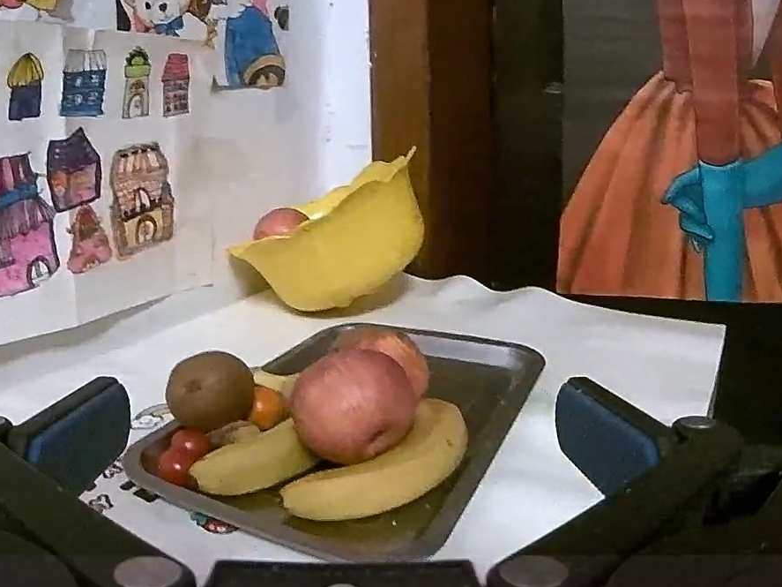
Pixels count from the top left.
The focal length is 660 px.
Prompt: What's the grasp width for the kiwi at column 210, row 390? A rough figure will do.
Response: That'd be about 6 cm.

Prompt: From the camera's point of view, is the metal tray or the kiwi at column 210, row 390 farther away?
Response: It's the metal tray.

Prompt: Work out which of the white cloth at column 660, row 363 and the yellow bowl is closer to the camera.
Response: Looks like the white cloth.

